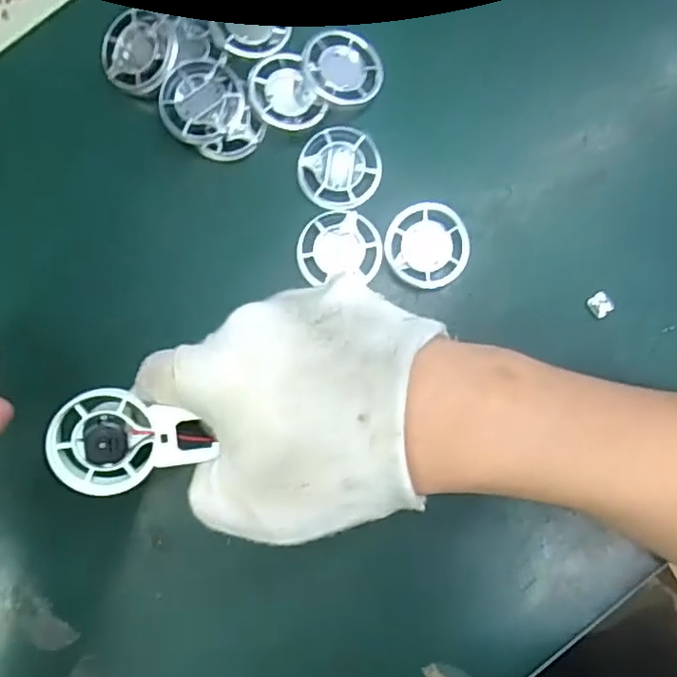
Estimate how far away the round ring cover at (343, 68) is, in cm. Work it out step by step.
Edges: (302, 67), (383, 67)
Real size ≈ 3.9 cm
Apparent size = 383 - 302 = 81 px
Focal length ≈ 640 px
Depth = focal length * real size / apparent size = 640 * 3.9 / 81 = 30.8 cm
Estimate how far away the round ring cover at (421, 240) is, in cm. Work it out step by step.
Edges: (427, 201), (427, 290)
Real size ≈ 4.2 cm
Apparent size = 290 - 201 = 89 px
Depth = focal length * real size / apparent size = 640 * 4.2 / 89 = 30.2 cm
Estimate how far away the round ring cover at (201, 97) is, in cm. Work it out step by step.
Edges: (157, 102), (245, 102)
Real size ≈ 4.2 cm
Apparent size = 245 - 157 = 88 px
Depth = focal length * real size / apparent size = 640 * 4.2 / 88 = 30.5 cm
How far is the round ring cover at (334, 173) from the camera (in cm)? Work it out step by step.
Edges: (296, 168), (382, 168)
Real size ≈ 4.1 cm
Apparent size = 382 - 296 = 86 px
Depth = focal length * real size / apparent size = 640 * 4.1 / 86 = 30.5 cm
